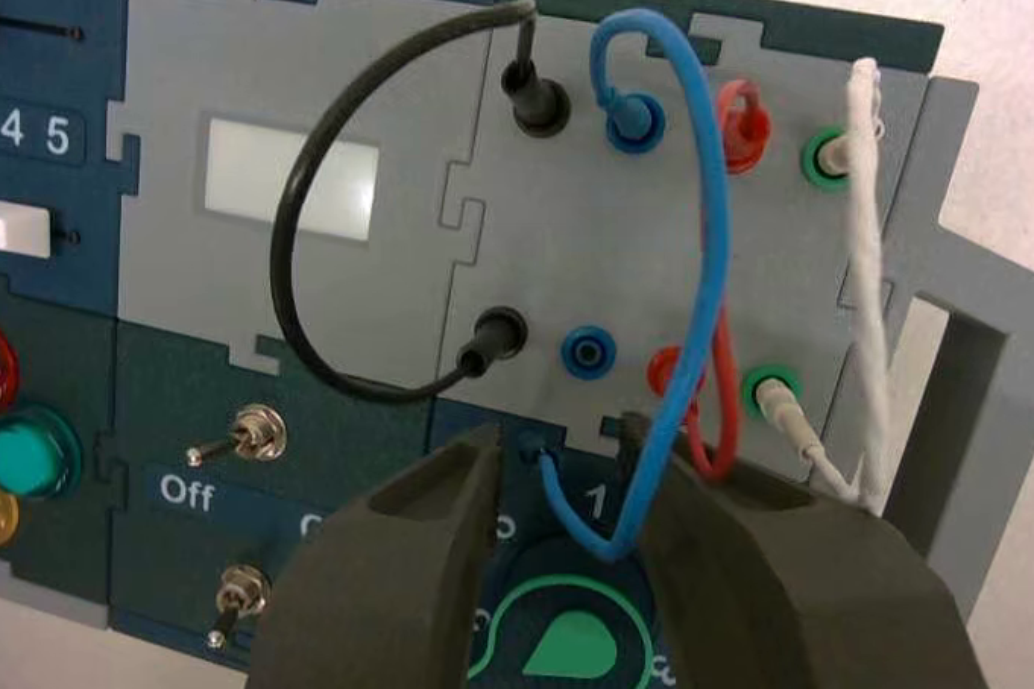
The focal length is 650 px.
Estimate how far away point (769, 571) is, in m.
0.074
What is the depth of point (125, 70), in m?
0.173
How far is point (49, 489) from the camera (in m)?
0.200
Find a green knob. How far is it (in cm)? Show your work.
Position in the image: (31, 445)
Endpoints: (33, 407), (33, 497)
Span in pixels = 497 − 407 = 90 px
True span ≈ 2.8 cm
Distance from the camera = focal length × true span / span in pixels = 650 × 2.8 / 90 = 20.2 cm
